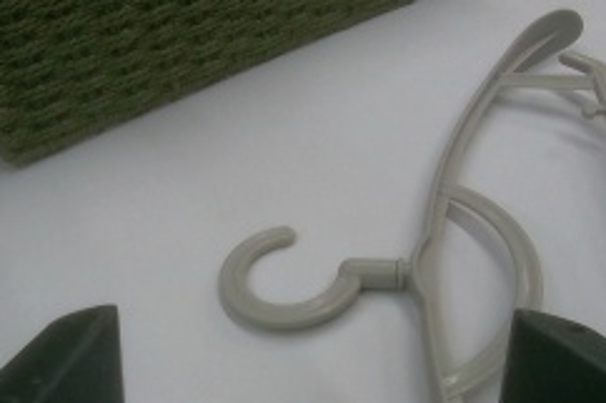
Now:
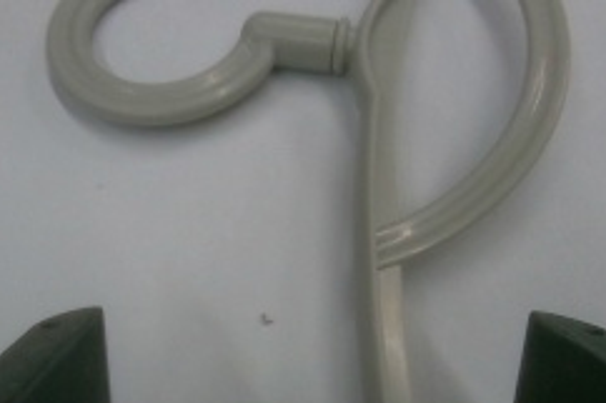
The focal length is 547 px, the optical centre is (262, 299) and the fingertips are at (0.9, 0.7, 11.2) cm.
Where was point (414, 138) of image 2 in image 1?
[456, 323]
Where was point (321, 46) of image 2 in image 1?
[389, 275]
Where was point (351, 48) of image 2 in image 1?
[407, 274]
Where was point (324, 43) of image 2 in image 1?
[390, 273]
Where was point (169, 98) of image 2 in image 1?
[296, 312]
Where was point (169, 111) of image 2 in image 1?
[298, 320]
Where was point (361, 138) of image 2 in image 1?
[423, 324]
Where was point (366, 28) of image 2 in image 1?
[415, 261]
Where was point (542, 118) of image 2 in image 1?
[531, 300]
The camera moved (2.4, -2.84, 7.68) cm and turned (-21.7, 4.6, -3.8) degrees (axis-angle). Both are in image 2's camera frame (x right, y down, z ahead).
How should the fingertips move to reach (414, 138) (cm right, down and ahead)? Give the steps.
Same point in image 1: (456, 323)
Lens distortion: small
Corrected for the turn = (456, 323) rotated by (21.7, -4.6, 3.8) degrees = (421, 123)
Parallax in y = 123 − 138 = -15 px
Pixels from centre = 123 − 299 = -176 px
Depth = (focal length × move down − pixels from centre × move ahead) / parallax = (547 × (-2.84) − (-176) × 7.68) / (-15) = (-1553.48 − (-1351.68)) / (-15) = -201.8 / (-15) = 13.5 cm
Right of the camera = (x − centre x) × depth / focal length = (414 − 262) × 13.5 / 547 = 3.8 cm
Down from the camera = (y − centre y) × depth / focal length = (138 − 299) × 13.5 / 547 = -4.0 cm
Offset = (right, down, depth) − fingertips = (3.8, -4.0, 13.5) − (0.9, 0.7, 11.2) = (2.9, -4.7, 2.3) cm
Would closing now pinch that exact spot? no
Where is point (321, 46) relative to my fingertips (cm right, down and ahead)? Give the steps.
Same point in image 1: (389, 275)
Lens distortion: small
Corrected for the turn = (389, 275) rotated by (21.7, -4.6, 3.8) degrees = (361, 63)
Parallax in x = 361 − 321 = 40 px
Pixels from centre = 361 − 262 = 99 px
Depth = (focal length × move right − pixels from centre × move ahead) / parallax = (547 × 2.4 − 99 × 7.68) / 40 = (1312.8 − 760.32) / 40 = 552.48 / 40 = 13.8 cm
Right of the camera = (x − centre x) × depth / focal length = (321 − 262) × 13.8 / 547 = 1.5 cm
Down from the camera = (y − centre y) × depth / focal length = (46 − 299) × 13.8 / 547 = -6.4 cm
Offset = (right, down, depth) − fingertips = (1.5, -6.4, 13.8) − (0.9, 0.7, 11.2) = (0.6, -7.1, 2.6) cm
Would closing now pinch that exact spot? no
